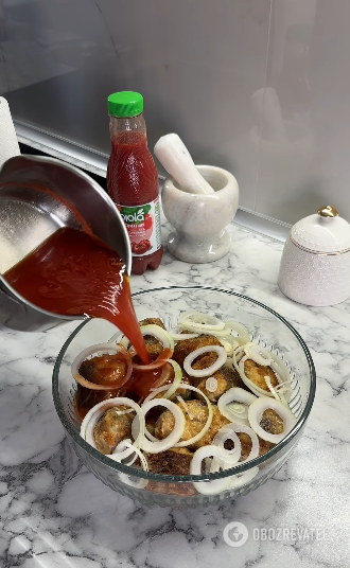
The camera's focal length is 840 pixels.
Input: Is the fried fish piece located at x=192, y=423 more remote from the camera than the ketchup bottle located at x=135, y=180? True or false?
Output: False
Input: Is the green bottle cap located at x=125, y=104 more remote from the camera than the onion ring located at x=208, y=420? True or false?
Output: True
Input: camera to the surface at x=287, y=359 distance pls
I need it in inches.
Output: Looks like 34.5 in.
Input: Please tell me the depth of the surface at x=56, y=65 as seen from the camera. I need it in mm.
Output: Estimated at 1361 mm.
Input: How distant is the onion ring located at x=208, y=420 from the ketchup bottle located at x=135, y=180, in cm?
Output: Somewhere around 34.1 cm.
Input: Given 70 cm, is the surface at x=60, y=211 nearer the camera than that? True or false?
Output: False
